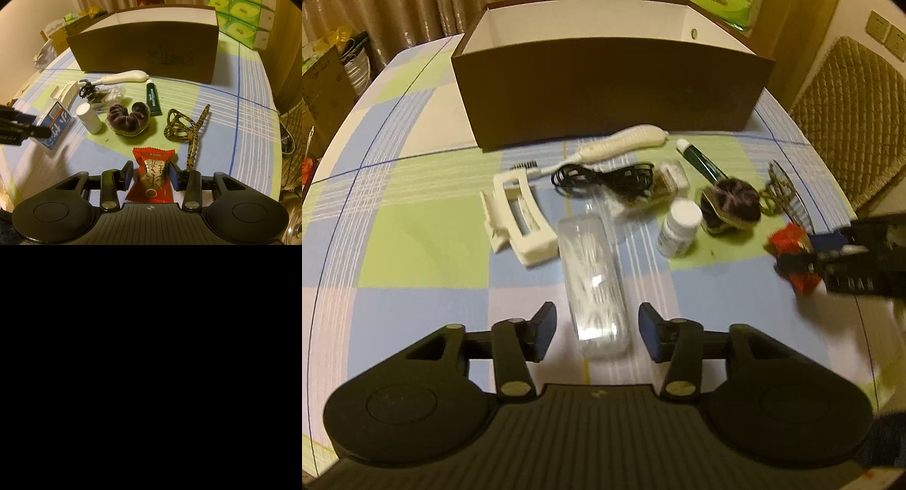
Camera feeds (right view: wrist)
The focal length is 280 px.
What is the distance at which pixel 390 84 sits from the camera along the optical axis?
14.00 inches

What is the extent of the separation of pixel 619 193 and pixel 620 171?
1.8 centimetres

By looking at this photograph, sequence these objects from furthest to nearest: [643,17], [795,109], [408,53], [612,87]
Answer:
1. [795,109]
2. [408,53]
3. [643,17]
4. [612,87]

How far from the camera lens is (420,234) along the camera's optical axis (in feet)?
0.717

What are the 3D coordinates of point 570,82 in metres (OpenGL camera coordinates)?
(-0.025, 0.140, -0.221)

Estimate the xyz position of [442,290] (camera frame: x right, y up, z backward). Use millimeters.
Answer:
(-123, -39, -195)

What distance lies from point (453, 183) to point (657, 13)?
401mm

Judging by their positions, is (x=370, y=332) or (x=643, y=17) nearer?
(x=370, y=332)

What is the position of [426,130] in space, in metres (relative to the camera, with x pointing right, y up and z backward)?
(-0.218, 0.140, -0.288)

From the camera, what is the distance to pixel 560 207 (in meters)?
0.239

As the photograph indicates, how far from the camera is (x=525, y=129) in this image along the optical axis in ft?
0.848

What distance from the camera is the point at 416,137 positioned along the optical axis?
0.926 feet

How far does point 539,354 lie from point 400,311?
15.8cm

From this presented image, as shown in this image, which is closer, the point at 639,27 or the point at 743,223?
the point at 743,223

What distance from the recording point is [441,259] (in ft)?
0.682

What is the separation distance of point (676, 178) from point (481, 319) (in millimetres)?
188

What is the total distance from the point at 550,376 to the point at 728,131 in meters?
0.333

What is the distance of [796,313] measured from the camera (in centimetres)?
20.0

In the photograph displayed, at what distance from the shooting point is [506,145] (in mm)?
275

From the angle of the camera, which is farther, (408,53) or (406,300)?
(408,53)

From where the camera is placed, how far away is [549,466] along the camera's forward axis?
38 mm

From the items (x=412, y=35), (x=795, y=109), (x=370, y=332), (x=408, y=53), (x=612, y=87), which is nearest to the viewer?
(x=370, y=332)

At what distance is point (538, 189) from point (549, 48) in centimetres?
12.6
